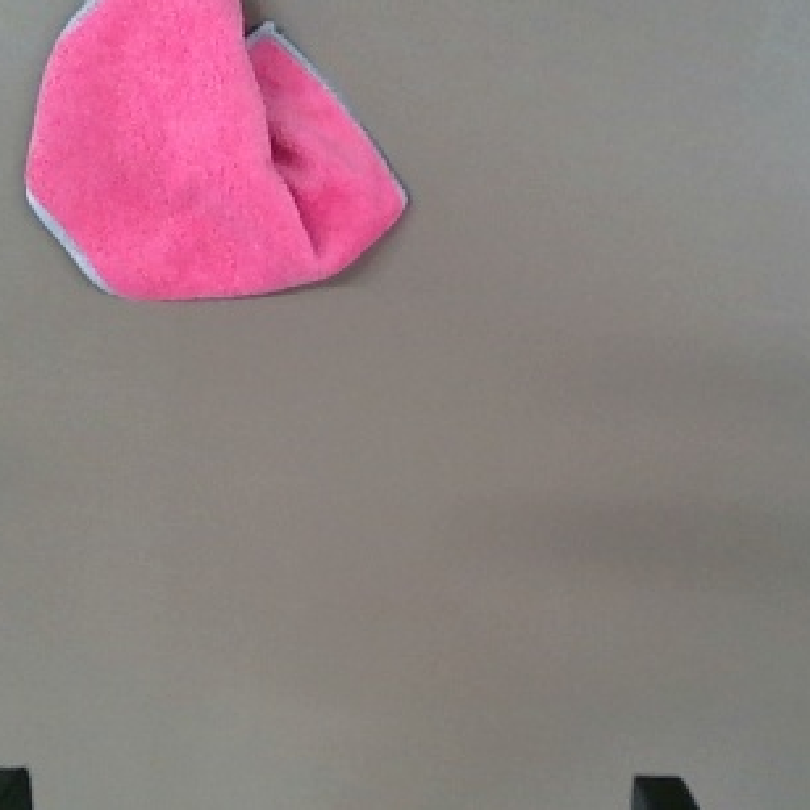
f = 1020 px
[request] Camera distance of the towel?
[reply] 51.5cm
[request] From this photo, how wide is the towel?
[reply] 16.1cm
